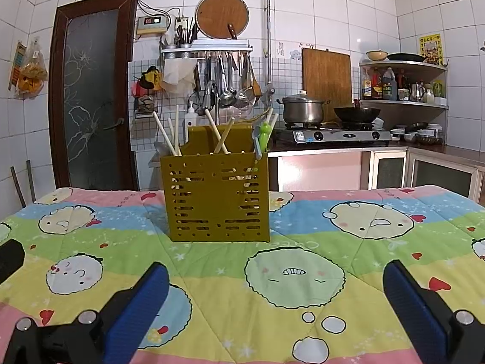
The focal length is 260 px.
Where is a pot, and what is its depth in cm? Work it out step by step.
Pixel: (303, 110)
Endpoints: (283, 110), (323, 108)
Size in the image = sqrt((323 - 283)**2 + (110 - 108)**2) = 40 px
Physical size ~ 23.9 cm
Depth = focal length * physical size / size in the image = 260 * 23.9 / 40 = 155.3 cm
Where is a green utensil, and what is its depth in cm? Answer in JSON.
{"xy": [263, 134], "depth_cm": 40.0}
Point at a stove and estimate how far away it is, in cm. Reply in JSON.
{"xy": [332, 136], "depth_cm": 142.7}
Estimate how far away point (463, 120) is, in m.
1.595
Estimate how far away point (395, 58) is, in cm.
177.7
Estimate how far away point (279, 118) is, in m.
1.804
